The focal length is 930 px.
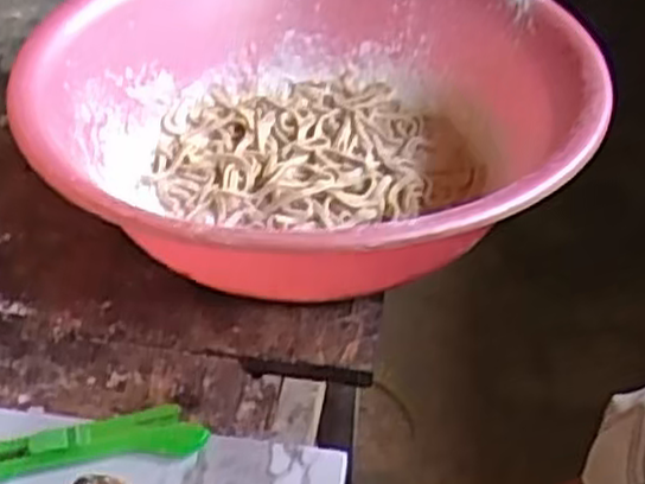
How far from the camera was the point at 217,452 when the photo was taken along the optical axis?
53.5cm

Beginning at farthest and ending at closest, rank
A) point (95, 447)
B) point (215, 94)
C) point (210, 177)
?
point (215, 94) > point (210, 177) > point (95, 447)

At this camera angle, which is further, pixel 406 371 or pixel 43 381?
pixel 406 371

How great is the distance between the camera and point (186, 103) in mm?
809

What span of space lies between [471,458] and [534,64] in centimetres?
109.0

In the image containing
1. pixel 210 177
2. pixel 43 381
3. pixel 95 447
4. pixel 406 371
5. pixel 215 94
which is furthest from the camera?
pixel 406 371

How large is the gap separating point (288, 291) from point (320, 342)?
45mm

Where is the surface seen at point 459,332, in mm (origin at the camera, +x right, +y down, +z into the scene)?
(249, 166, 1713)

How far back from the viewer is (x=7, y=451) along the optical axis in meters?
0.53

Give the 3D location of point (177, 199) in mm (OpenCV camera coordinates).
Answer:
(-115, -33, 727)

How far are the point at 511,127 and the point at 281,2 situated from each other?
0.27m

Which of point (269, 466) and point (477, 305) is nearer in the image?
point (269, 466)

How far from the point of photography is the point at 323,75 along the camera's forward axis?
84.8 centimetres

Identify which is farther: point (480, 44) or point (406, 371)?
point (406, 371)

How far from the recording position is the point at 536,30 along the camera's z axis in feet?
2.42

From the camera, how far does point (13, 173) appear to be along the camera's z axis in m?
0.72

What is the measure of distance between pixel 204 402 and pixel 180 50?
46.0 centimetres

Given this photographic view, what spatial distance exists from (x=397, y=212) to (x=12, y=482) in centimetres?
34.0

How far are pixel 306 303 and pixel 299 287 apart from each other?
4.4 cm

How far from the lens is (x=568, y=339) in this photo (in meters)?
1.83

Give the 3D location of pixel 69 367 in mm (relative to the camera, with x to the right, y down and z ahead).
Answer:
(-166, 82, 598)

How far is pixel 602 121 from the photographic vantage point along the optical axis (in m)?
0.62

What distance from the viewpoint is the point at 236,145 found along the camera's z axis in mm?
759
